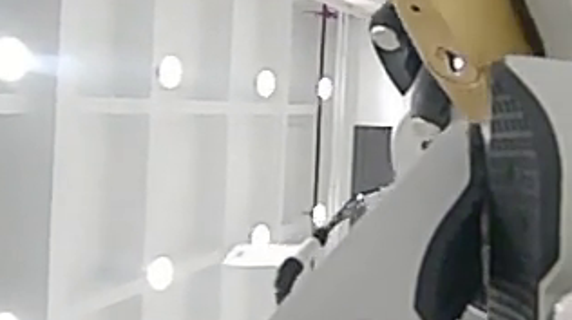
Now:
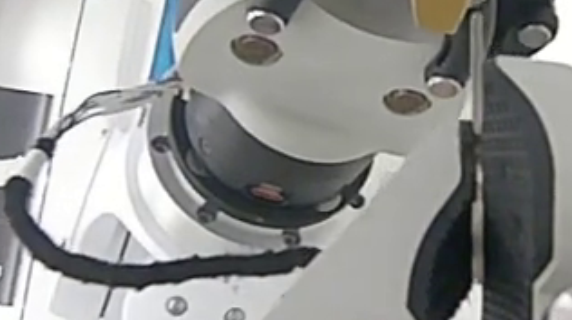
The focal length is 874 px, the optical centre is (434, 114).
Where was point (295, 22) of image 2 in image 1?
hidden
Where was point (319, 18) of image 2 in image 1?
hidden
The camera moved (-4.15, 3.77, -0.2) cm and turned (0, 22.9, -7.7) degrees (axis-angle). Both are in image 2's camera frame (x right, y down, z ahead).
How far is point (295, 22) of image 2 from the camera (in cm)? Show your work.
In image 1: hidden, so can't triangulate
Depth ≈ 20.0 cm
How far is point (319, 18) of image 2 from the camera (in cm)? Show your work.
In image 1: hidden, so can't triangulate
Depth ≈ 19.8 cm
